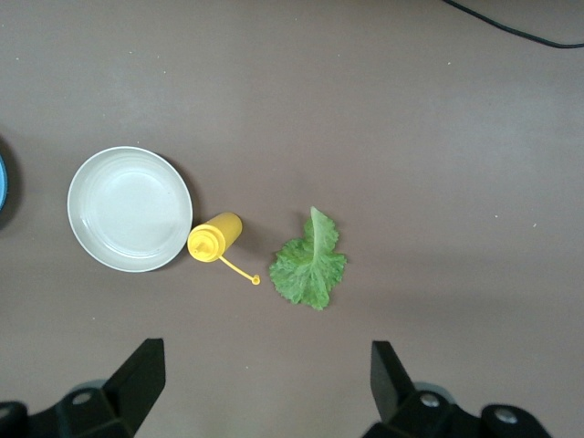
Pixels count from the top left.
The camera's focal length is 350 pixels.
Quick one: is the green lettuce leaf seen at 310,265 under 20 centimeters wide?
Yes
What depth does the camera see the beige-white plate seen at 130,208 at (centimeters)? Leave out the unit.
56.9
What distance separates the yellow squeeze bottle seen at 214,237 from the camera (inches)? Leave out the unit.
16.8
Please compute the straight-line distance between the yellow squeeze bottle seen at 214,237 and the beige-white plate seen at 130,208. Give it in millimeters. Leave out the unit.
226
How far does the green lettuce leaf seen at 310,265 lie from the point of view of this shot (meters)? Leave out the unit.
0.558
